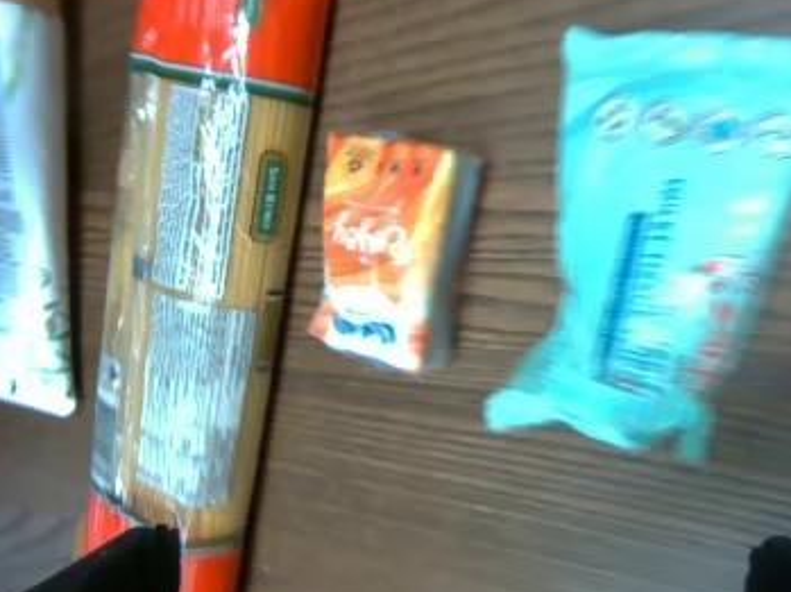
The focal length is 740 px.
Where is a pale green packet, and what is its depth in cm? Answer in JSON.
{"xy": [699, 112], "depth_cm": 20.6}
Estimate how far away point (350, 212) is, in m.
0.245
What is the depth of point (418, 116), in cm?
26.8
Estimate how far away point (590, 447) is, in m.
0.249
